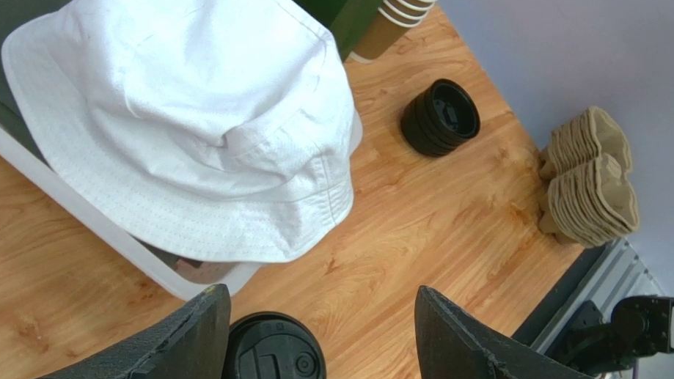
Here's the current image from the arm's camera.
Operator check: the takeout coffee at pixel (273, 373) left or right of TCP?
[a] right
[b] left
b
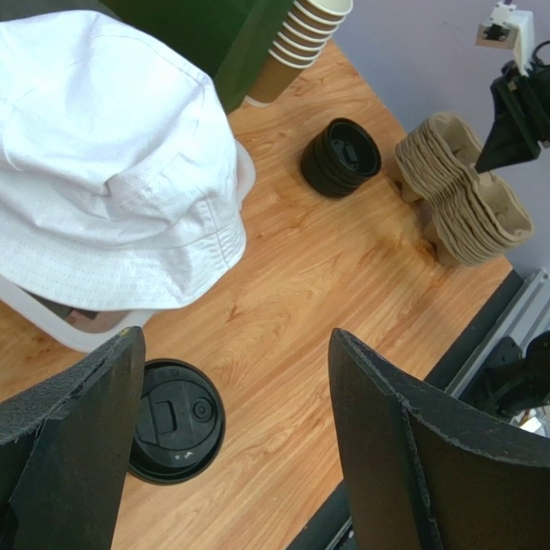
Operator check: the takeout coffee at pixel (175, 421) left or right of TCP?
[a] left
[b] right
a
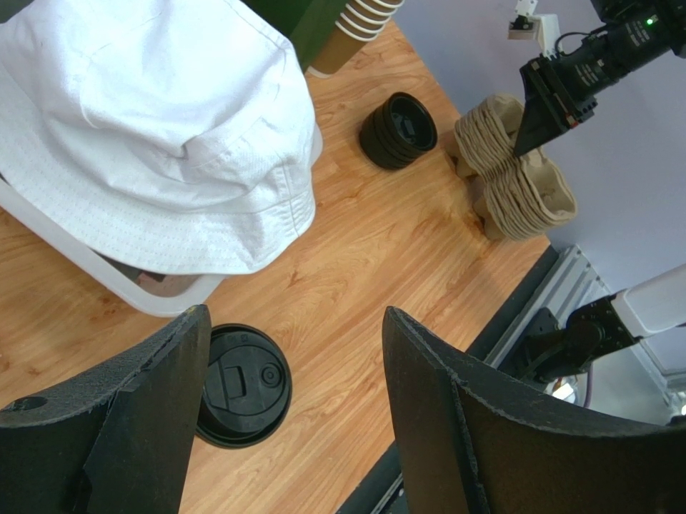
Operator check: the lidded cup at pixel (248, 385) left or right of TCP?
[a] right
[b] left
b
